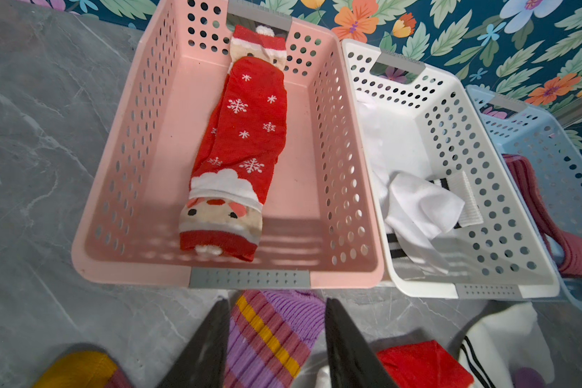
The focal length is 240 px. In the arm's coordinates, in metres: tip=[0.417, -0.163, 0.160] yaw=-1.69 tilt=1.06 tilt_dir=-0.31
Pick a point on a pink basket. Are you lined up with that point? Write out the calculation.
Pink basket: at (320, 246)
Where the gripper would land if it went straight down: (231, 325)
Gap right in the picture: about 0.089 m
Gap up in the picture: about 0.071 m
Picture right, in the arm's axes = (cos(yaw), sin(yaw)) = (cos(-1.69), sin(-1.69)) = (-0.119, -0.993)
Picture up, in the arm's axes = (-sin(yaw), cos(yaw)) = (0.993, -0.119)
Move = gap right * picture right + gap up * picture up = 0.089 * (-0.119, -0.993) + 0.071 * (0.993, -0.119) = (0.060, -0.097) m
Goal = tip + move = (0.417, -0.163) + (0.060, -0.097) = (0.477, -0.260) m
Length of the move = sqrt(0.060^2 + (-0.097)^2) = 0.114 m
Lined up (within 0.02 m)? 0.114 >= 0.02, so no
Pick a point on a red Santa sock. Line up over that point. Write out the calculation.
Red Santa sock: at (244, 139)
Where the gripper would land if it went straight down: (231, 325)
Gap right in the picture: about -0.008 m (measured parallel to the ground, though from here the point appears right of the landing spot)
Gap up in the picture: about 0.170 m
Picture right, in the arm's axes = (cos(yaw), sin(yaw)) = (cos(-1.69), sin(-1.69)) = (-0.119, -0.993)
Picture up, in the arm's axes = (-sin(yaw), cos(yaw)) = (0.993, -0.119)
Move = gap right * picture right + gap up * picture up = -0.008 * (-0.119, -0.993) + 0.170 * (0.993, -0.119) = (0.170, -0.012) m
Goal = tip + move = (0.417, -0.163) + (0.170, -0.012) = (0.587, -0.175) m
Length of the move = sqrt(0.170^2 + (-0.012)^2) = 0.170 m
Lined up to begin with (within 0.02 m)? 0.170 >= 0.02, so no
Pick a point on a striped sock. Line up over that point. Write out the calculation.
Striped sock: at (277, 319)
Where the gripper would land if it went straight down: (231, 325)
Gap right in the picture: about 0.041 m
Gap up in the picture: about 0.005 m
Picture right, in the arm's axes = (cos(yaw), sin(yaw)) = (cos(-1.69), sin(-1.69)) = (-0.119, -0.993)
Picture up, in the arm's axes = (-sin(yaw), cos(yaw)) = (0.993, -0.119)
Move = gap right * picture right + gap up * picture up = 0.041 * (-0.119, -0.993) + 0.005 * (0.993, -0.119) = (0.000, -0.041) m
Goal = tip + move = (0.417, -0.163) + (0.000, -0.041) = (0.417, -0.204) m
Length of the move = sqrt(0.000^2 + (-0.041)^2) = 0.041 m
Lined up to begin with (within 0.02 m)? 0.041 >= 0.02, so no
